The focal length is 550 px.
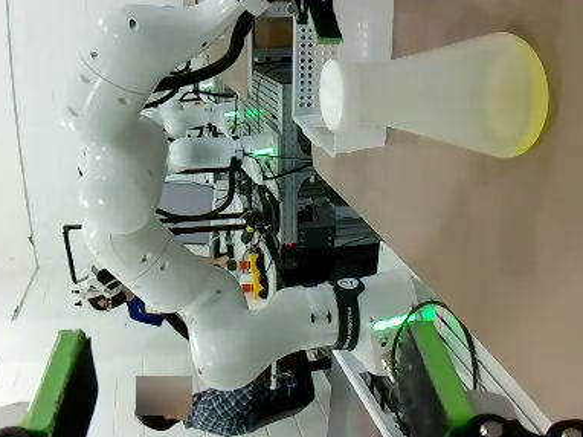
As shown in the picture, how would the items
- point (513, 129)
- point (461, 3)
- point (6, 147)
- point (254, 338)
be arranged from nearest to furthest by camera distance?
point (513, 129)
point (461, 3)
point (254, 338)
point (6, 147)

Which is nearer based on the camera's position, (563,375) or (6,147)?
(563,375)

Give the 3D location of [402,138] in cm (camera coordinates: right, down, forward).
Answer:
(13.7, -9.7, 66.8)

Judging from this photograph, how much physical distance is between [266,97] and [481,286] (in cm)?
163.5

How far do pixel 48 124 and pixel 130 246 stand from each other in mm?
4309

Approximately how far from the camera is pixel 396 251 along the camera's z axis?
0.712 meters

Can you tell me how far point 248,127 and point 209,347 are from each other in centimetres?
165.3

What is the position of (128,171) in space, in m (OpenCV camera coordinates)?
(-0.182, -0.052, 0.601)

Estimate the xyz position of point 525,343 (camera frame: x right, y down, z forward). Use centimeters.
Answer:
(20.8, 11.0, 45.1)

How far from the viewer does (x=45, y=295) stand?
4.322 metres

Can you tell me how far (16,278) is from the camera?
14.931 ft

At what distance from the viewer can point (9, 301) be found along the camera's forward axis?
4197 mm

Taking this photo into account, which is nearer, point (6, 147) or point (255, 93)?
point (255, 93)

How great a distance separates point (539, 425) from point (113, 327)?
3650 millimetres

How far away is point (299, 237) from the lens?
2.088 meters

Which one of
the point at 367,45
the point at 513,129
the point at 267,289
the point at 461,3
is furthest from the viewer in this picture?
the point at 267,289

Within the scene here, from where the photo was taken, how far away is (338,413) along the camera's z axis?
1.218m

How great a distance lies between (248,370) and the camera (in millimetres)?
840

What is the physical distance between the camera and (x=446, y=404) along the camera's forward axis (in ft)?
0.380

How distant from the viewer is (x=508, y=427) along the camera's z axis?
107mm

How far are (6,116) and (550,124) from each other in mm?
4767

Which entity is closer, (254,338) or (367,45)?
(367,45)

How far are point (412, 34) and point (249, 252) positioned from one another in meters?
1.714
